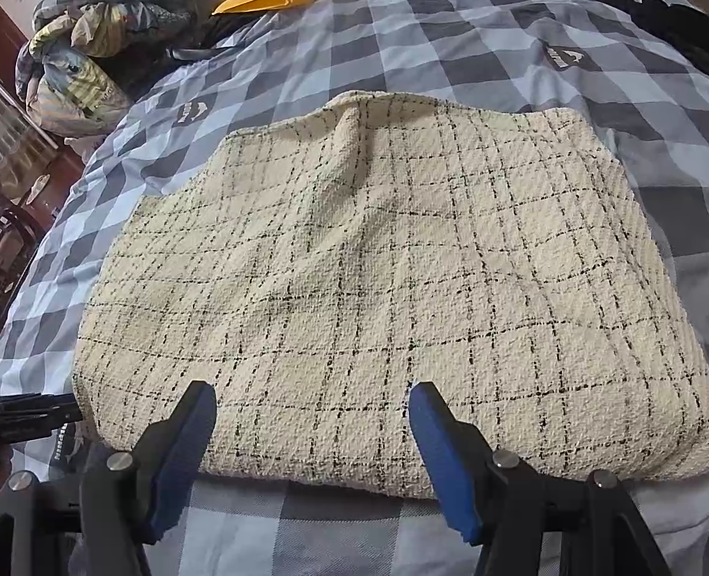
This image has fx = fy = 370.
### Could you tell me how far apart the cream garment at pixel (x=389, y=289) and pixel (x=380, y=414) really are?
about 6.9 centimeters

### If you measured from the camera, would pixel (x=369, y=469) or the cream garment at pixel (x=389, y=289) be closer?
pixel (x=369, y=469)

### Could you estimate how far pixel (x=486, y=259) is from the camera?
about 19.5 centimeters

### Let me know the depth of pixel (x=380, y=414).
about 16.3 centimeters

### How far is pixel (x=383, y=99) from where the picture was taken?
about 27.9 centimeters

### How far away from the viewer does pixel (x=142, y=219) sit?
about 34.0 centimeters

